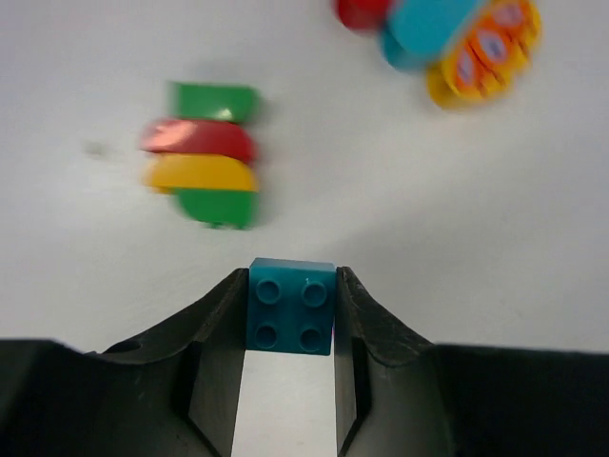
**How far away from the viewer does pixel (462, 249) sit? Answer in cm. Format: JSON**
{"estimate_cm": 25.9}

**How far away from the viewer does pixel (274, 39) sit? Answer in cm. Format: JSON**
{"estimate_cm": 23.7}

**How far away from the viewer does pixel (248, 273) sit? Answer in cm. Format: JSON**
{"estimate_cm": 13.6}

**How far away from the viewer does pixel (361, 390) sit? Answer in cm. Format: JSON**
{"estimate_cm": 6.6}

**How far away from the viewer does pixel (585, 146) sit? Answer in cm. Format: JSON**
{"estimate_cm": 25.1}

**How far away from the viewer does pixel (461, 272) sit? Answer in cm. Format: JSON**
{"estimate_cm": 26.1}

